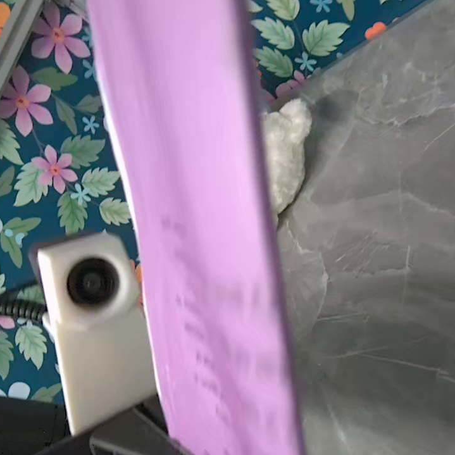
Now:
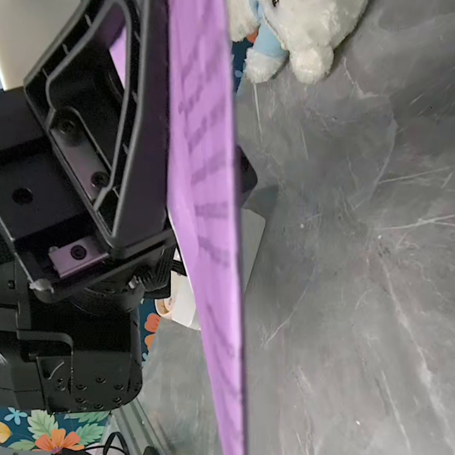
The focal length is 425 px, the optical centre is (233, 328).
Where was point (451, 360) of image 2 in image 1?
out of view
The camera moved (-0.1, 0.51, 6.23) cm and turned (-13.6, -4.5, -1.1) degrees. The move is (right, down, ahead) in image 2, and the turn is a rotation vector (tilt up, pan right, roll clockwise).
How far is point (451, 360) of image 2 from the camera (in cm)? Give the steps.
Same point in image 1: out of view, so can't triangulate
Depth by eye ≈ 26.0 cm
